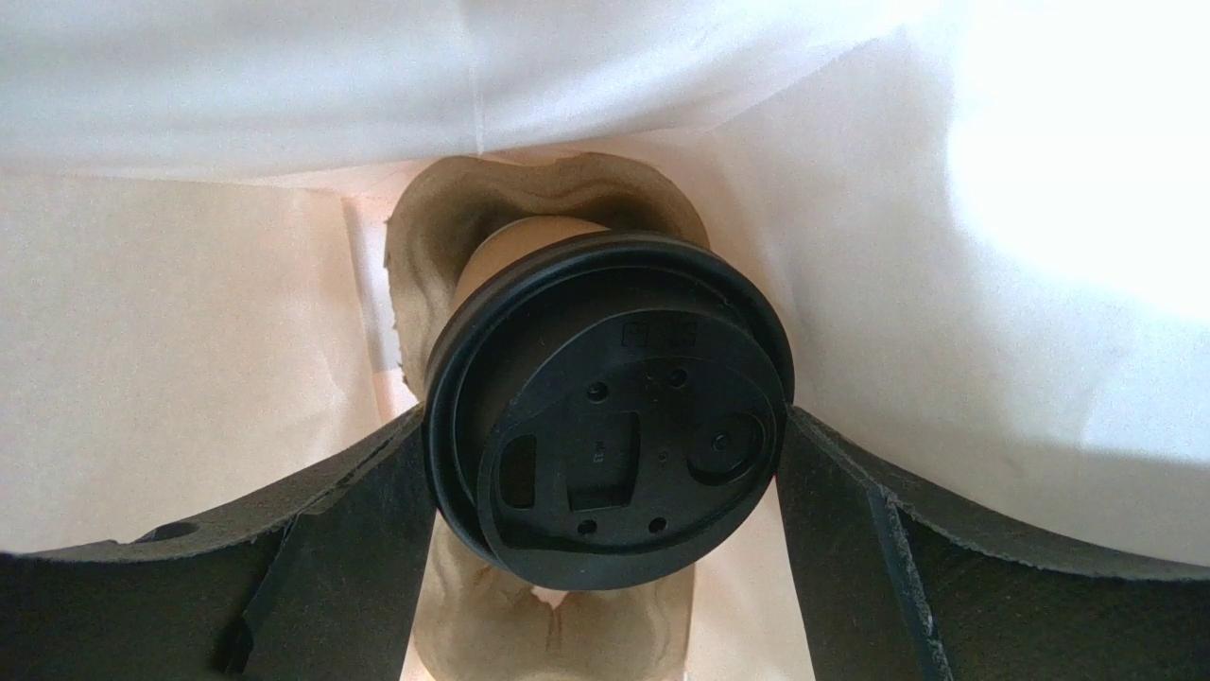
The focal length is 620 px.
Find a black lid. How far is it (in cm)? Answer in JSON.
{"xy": [611, 370], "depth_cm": 11.4}
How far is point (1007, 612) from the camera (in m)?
0.061
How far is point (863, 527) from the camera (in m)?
0.096
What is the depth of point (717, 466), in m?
0.131
